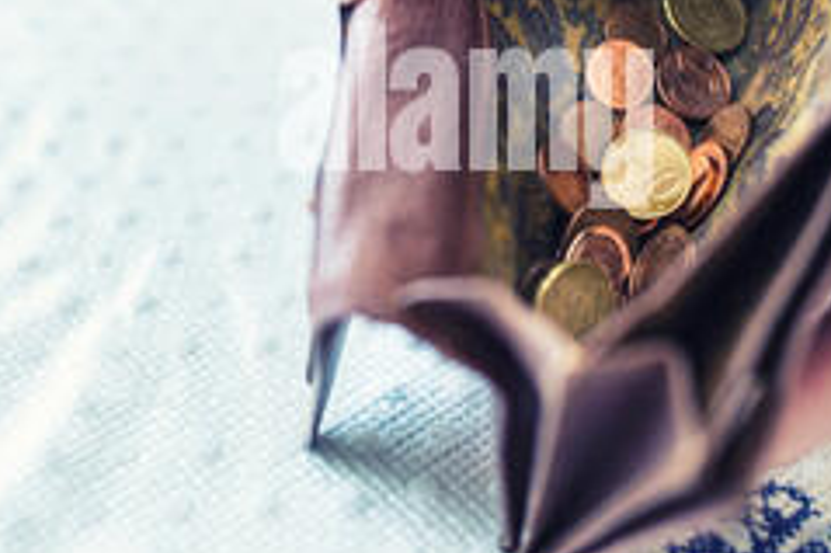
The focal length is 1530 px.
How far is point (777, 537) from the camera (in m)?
0.316
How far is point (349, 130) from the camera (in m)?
0.287
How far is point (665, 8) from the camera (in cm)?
35.1
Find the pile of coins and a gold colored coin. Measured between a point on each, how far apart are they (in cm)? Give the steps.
Pile of coins: pixel (641, 151), depth ≈ 33.7 cm
Gold colored coin: pixel (644, 172), depth ≈ 33.6 cm
Offset across the image ≈ 0.5 cm
Depth offset = 33.7 - 33.6 = 0.1 cm
Straight-line distance = √(offset across the image² + depth offset²) = √(0.5² + 0.1²) = 0.5 cm
